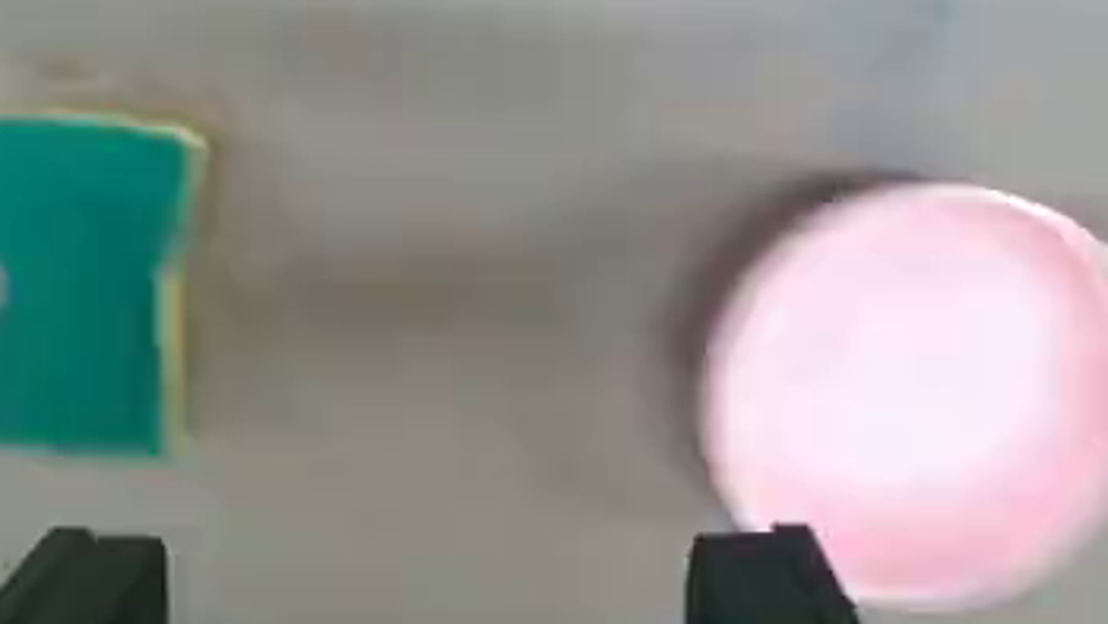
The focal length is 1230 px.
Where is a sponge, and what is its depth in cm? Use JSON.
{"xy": [83, 201], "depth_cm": 36.5}
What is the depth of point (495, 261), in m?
0.409
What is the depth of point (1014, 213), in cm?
37.1
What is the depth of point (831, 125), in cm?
40.7
